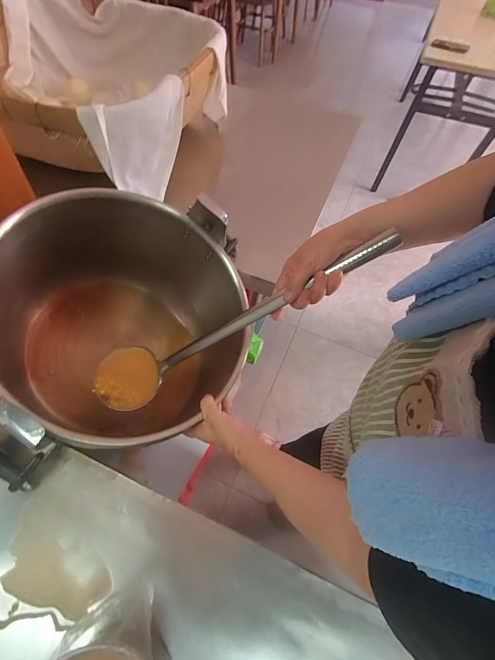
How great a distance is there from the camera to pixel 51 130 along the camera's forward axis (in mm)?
586

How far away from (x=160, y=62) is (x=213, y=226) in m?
0.713

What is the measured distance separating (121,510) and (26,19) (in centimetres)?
129.5

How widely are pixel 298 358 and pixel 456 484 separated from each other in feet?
4.088

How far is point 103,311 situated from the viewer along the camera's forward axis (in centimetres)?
71.9

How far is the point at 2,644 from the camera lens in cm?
28.5

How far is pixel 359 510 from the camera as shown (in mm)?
195

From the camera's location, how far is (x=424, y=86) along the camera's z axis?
79.17 inches

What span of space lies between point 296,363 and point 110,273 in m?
0.906

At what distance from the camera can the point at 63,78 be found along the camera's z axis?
0.995 m

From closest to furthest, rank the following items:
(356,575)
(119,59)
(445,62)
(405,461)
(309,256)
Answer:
(405,461) < (356,575) < (309,256) < (119,59) < (445,62)

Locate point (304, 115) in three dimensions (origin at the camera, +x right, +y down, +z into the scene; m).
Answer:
(0.184, -0.742, 1.153)

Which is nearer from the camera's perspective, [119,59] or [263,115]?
[119,59]

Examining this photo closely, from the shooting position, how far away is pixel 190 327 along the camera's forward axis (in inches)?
28.94

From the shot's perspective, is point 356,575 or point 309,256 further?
point 309,256

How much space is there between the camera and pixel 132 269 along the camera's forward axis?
2.370ft

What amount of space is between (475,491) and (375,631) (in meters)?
0.347

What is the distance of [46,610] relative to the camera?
307mm

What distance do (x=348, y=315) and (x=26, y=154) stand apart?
1.417m

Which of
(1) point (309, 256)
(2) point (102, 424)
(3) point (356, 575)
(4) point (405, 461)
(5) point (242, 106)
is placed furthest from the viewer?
(5) point (242, 106)

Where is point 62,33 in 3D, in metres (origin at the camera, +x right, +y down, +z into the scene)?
(-0.581, -0.907, 0.954)

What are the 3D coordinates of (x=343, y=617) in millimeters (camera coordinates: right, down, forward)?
(109, 341, 355)

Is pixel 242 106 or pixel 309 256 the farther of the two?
pixel 242 106
